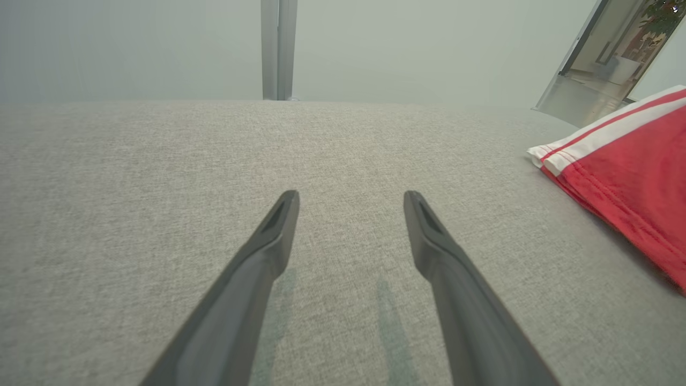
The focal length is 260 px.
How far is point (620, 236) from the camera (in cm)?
20.3
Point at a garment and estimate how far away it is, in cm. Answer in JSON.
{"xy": [627, 177], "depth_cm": 20.3}
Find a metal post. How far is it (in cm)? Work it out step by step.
Pixel: (283, 48)
Endpoints: (261, 50), (294, 50)
Span in pixels = 294 - 261 = 33 px
Physical span ≈ 7.2 cm
Distance from the camera = focal length · physical span / span in pixels = 260 · 7.2 / 33 = 56.7 cm
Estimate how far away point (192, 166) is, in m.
0.178
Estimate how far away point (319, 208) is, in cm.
16.6
